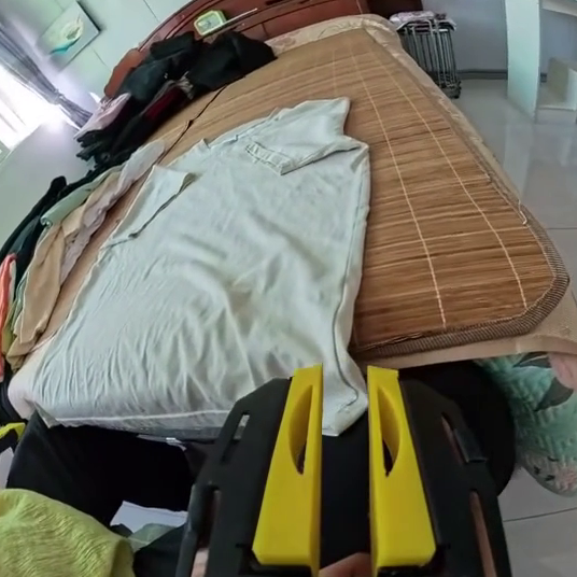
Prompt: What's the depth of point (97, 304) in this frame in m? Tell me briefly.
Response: Point (97, 304) appears at a camera distance of 0.50 m.

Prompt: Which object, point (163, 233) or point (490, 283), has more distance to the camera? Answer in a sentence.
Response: In this photo, of point (163, 233) and point (490, 283), the more distant one is point (163, 233).

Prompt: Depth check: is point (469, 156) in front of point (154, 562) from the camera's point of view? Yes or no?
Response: No.

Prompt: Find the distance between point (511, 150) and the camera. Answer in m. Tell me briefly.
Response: Judging by eye, point (511, 150) is 1.18 m from the camera.

